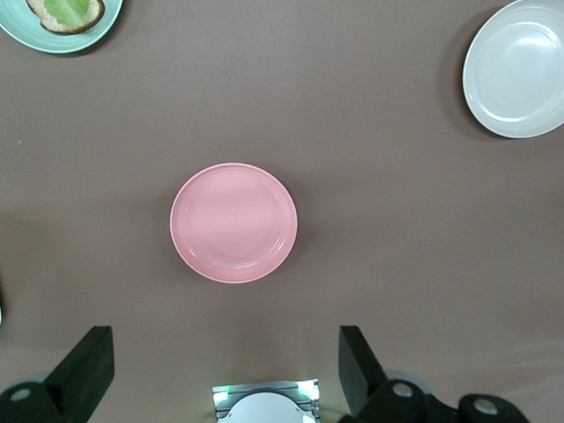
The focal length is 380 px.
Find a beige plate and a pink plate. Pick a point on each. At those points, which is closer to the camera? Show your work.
Beige plate: at (517, 66), depth ~ 55.7 cm
Pink plate: at (234, 223), depth ~ 62.1 cm
Depths: 55.7 < 62.1
Closer to the camera: beige plate
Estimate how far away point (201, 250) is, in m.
0.628
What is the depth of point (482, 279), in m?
0.652
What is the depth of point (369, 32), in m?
0.553
